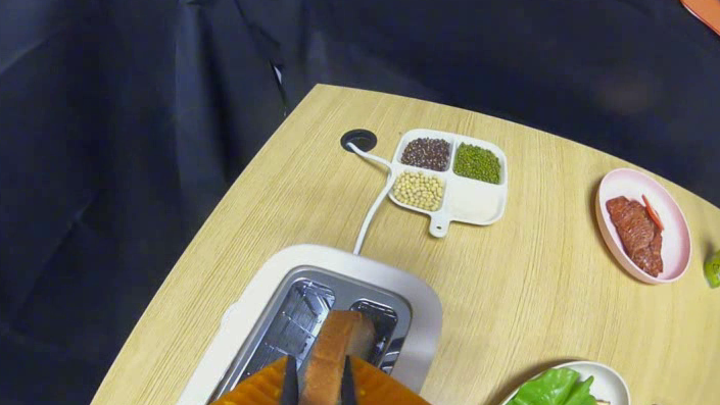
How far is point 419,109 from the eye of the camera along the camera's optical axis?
21.86 inches

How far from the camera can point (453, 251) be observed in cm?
38.2

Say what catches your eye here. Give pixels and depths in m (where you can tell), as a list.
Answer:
- toaster [313, 310]: 0.208 m
- plate [619, 401]
- bread slice [332, 372]: 0.117 m

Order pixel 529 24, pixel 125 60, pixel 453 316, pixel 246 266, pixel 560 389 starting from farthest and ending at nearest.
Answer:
1. pixel 125 60
2. pixel 529 24
3. pixel 246 266
4. pixel 453 316
5. pixel 560 389

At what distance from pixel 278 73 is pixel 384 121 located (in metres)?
0.421

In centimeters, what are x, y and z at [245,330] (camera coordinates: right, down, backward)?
(-6.9, 9.0, -18.4)

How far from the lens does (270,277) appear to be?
205 millimetres

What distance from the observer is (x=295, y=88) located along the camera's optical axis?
822 mm

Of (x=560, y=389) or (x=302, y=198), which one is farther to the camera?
(x=302, y=198)

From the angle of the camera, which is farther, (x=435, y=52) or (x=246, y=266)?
(x=435, y=52)

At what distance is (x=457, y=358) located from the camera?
304mm

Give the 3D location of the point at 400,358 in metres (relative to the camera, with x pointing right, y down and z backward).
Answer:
(0.024, 0.095, -0.161)

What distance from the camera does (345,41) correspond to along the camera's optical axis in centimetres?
69.8

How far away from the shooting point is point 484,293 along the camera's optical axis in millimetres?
347

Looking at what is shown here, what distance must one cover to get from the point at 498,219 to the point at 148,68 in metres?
0.729

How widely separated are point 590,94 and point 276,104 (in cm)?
73.0

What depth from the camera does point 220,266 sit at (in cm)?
40.2

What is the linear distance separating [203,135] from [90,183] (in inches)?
11.36
